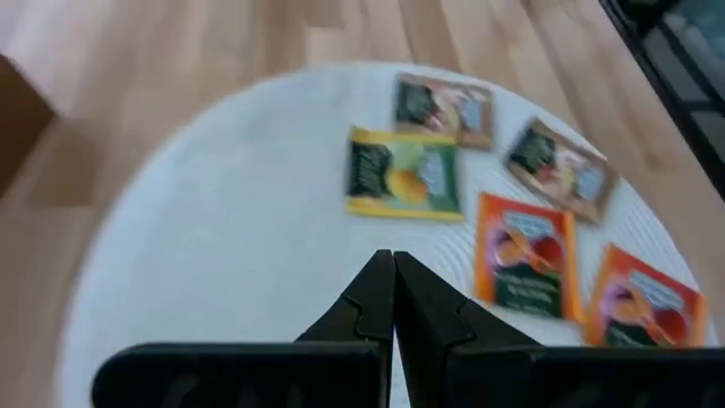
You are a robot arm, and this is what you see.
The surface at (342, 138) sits 10.6 in from the camera.
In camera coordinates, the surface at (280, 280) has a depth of 8.4 in.
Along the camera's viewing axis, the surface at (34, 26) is 11.4 in out.
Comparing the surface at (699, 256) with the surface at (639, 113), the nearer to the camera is the surface at (699, 256).
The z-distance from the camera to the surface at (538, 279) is 9.1 in.
